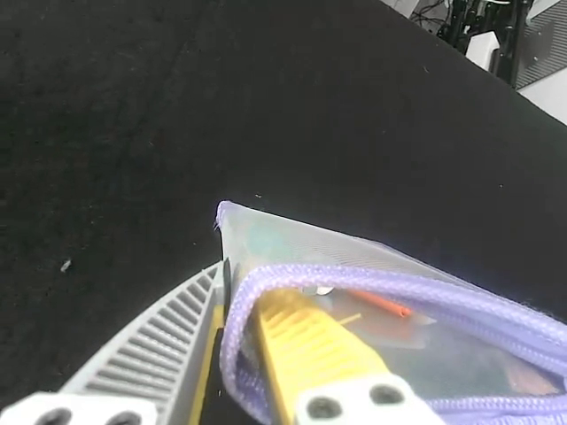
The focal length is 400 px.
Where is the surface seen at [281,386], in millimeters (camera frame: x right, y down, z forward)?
(2, 35, 79)

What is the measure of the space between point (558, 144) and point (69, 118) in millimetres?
447

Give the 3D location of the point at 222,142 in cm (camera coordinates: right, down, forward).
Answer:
(-3.8, -4.8, 30.5)

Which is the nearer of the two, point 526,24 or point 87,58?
point 87,58

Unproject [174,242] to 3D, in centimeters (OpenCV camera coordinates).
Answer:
(-6.9, 2.5, 28.3)

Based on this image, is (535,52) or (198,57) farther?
(535,52)

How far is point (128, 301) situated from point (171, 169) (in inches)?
3.75

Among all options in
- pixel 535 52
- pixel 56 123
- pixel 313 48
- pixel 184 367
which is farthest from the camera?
pixel 535 52

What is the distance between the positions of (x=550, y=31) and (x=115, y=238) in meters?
1.332

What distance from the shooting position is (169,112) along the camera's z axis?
0.971 ft

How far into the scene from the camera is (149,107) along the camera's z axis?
292mm

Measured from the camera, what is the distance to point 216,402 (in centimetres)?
27.3

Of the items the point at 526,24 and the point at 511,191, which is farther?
the point at 526,24

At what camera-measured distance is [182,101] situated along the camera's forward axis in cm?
30.0

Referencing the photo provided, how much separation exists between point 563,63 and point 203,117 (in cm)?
113.0

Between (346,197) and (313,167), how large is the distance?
37 millimetres

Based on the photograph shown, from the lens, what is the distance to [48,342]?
0.251m

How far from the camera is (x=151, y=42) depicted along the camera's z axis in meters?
0.300

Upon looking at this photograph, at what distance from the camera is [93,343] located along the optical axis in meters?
0.258

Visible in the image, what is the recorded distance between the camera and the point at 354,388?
0.073 metres

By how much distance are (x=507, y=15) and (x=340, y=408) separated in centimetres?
150.1

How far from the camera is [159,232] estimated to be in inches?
11.06

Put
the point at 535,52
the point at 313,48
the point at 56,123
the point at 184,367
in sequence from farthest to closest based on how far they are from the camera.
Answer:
1. the point at 535,52
2. the point at 313,48
3. the point at 56,123
4. the point at 184,367
